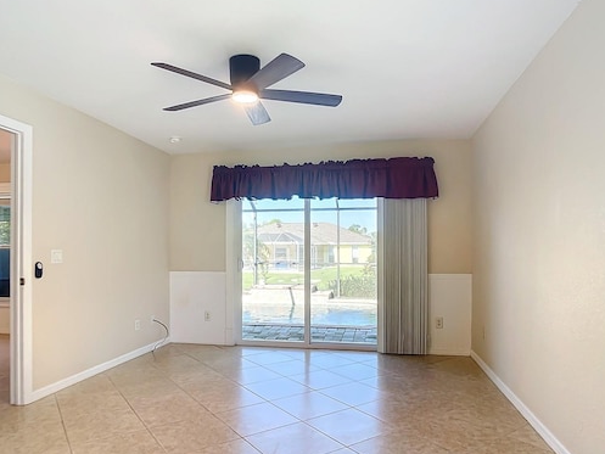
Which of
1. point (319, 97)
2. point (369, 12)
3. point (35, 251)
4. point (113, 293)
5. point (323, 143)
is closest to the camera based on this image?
point (369, 12)

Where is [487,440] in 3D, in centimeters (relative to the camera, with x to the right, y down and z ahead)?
(113, 131, 246)

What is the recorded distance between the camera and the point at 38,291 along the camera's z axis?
10.1 feet

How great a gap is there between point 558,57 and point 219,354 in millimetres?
3926

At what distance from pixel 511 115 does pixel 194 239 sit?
362 centimetres

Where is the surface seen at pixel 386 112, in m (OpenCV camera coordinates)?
(0.75, -1.02, 3.70)

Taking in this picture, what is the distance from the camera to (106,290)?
386cm

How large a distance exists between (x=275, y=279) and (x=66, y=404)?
2543mm

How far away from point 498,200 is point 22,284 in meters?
3.85

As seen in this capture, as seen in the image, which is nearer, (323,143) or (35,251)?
(35,251)

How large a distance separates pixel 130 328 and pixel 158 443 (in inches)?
83.1

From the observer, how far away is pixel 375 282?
4.69m

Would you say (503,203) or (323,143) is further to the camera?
(323,143)

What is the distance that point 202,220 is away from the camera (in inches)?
197

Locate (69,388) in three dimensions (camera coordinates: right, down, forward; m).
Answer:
(-1.95, 1.36, 3.28)

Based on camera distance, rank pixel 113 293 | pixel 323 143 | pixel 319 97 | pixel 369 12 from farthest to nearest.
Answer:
pixel 323 143, pixel 113 293, pixel 319 97, pixel 369 12

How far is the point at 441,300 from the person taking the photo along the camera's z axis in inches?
178

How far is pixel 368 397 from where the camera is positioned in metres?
3.16

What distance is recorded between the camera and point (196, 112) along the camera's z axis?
3609 millimetres

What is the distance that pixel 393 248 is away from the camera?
4.54 meters

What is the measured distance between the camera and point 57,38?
2355mm

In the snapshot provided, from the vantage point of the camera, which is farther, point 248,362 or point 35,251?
point 248,362

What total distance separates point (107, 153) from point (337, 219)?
8.41ft
